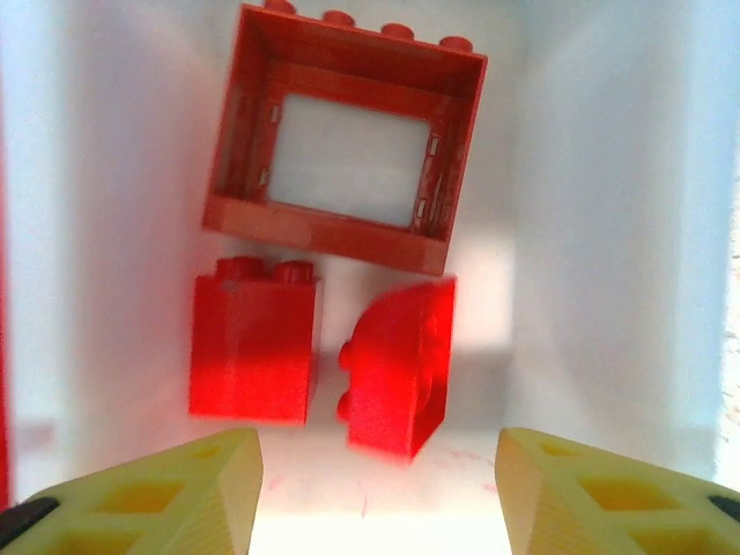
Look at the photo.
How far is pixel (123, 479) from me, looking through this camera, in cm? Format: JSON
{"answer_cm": 6.9}
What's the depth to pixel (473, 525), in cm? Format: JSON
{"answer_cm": 16.1}
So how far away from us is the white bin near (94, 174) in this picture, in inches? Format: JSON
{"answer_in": 3.2}
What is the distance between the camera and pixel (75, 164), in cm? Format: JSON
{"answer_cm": 7.7}
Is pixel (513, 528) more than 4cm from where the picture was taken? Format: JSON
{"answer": true}
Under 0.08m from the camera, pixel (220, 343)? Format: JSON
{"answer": false}
